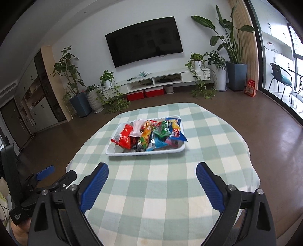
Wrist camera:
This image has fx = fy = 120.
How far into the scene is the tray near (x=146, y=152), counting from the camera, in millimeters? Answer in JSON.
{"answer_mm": 342}
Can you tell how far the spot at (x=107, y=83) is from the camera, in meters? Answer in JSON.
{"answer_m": 1.982}
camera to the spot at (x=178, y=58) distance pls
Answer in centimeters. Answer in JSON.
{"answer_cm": 187.7}
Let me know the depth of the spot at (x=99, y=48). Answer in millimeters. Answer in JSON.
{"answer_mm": 1712}
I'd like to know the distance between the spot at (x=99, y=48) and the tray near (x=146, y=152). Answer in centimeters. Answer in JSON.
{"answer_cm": 242.8}
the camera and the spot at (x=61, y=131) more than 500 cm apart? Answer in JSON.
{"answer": false}
